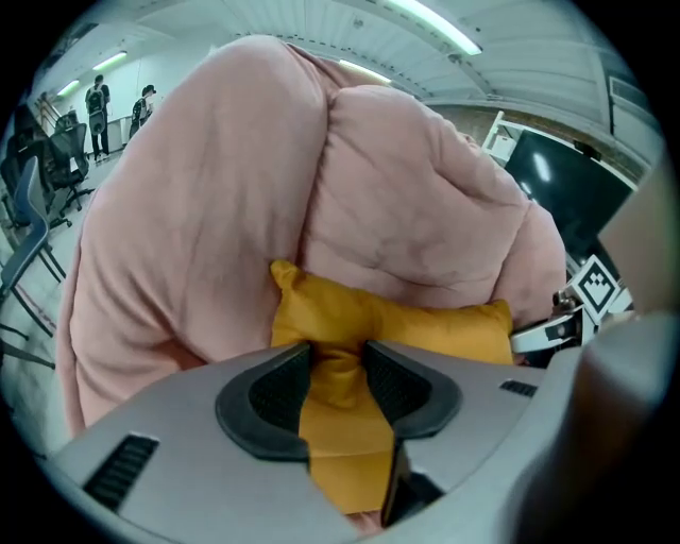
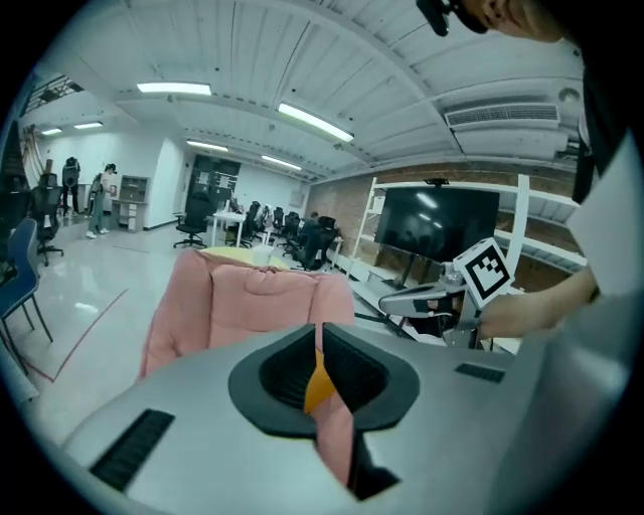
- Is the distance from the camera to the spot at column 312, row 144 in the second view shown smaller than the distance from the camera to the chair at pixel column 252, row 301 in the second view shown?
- no
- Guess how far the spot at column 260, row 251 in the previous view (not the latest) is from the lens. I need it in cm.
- ~11.0 cm
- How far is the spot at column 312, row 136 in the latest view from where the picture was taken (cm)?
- ~277.2 cm
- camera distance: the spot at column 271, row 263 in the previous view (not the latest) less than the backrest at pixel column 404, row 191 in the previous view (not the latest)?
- yes
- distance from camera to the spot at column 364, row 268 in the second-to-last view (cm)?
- ~19.1 cm
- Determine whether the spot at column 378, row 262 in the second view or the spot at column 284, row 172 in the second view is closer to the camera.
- the spot at column 378, row 262 in the second view
